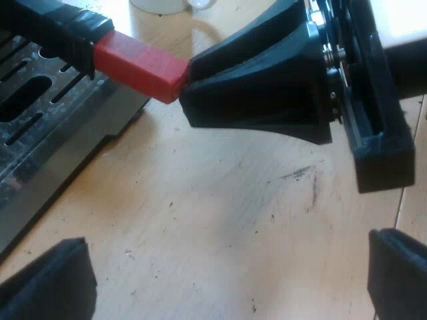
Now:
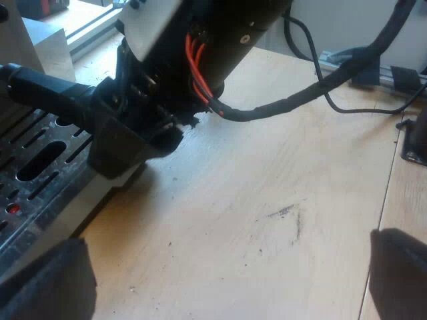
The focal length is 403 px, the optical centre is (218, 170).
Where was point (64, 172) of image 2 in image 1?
[49, 114]
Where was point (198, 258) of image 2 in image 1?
[203, 221]
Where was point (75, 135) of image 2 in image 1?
[62, 70]
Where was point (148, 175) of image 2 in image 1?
[146, 123]
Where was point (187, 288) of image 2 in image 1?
[190, 255]
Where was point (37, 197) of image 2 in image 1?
[18, 141]
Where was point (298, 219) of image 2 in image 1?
[314, 183]
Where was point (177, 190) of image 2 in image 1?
[179, 142]
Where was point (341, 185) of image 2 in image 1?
hidden
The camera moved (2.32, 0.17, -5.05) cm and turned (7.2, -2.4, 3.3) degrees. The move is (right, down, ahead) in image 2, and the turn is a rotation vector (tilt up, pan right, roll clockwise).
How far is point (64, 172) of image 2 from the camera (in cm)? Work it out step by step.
In image 1: (49, 114)
Lens distortion: small
Without the rotation = (49, 114) rotated by (-7.2, 2.4, -3.3) degrees = (68, 175)
Shift in x = 68 − 64 = 4 px, too small to triangulate
Estimated depth ≈ 36.0 cm
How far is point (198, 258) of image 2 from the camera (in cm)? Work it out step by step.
In image 1: (203, 221)
Lens distortion: small
Without the rotation = (203, 221) rotated by (-7.2, 2.4, -3.3) degrees = (224, 274)
Shift in x = 224 − 198 = 26 px
Pixels from centre = 224 − 218 = 6 px
Depth = (focal length × move right − pixels from centre × move ahead) / shift = (403 × 2.32 − 6 × (-5.05)) / 26 = (934.96 − (-30.3)) / 26 = 965.26 / 26 = 37.1 cm
